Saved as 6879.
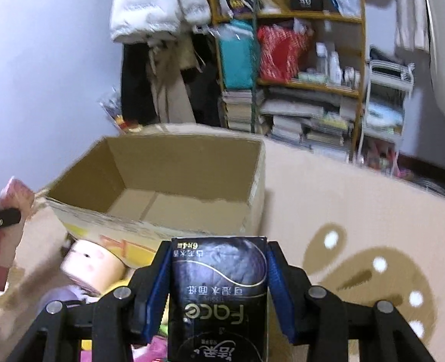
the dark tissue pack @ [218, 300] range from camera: 3.6 inches.
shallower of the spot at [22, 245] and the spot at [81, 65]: The spot at [22, 245].
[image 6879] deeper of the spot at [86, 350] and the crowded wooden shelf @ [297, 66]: The crowded wooden shelf @ [297, 66].
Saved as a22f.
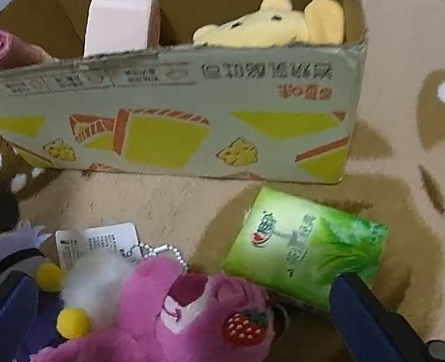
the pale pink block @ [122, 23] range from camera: 9.6 inches.
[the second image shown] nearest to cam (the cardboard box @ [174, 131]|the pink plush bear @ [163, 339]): The pink plush bear.
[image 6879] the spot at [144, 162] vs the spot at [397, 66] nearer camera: The spot at [144, 162].
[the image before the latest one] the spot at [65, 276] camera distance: 10.4 inches.
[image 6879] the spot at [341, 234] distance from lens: 11.3 inches.
